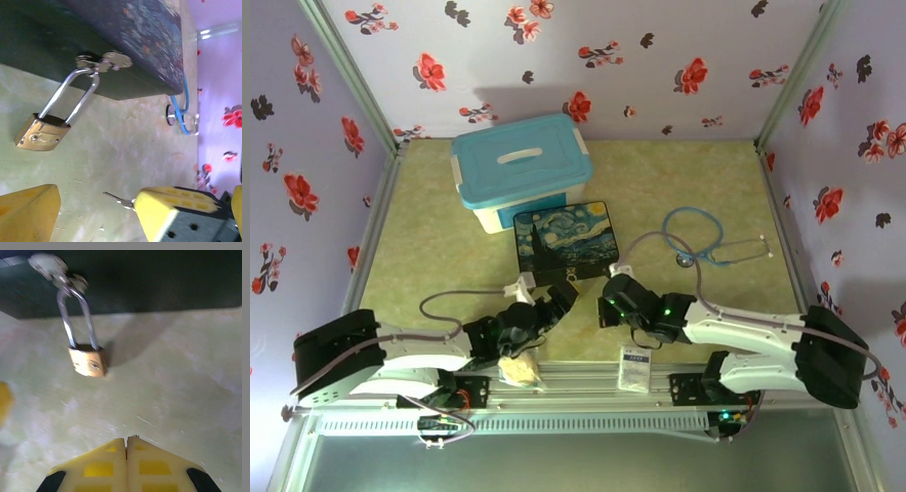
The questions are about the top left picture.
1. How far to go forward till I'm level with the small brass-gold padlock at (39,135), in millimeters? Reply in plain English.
Projected onto the approach axis, the distance from the fingertips to the small brass-gold padlock at (39,135) comes to 44mm.
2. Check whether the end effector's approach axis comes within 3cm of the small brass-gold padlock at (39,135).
Nope
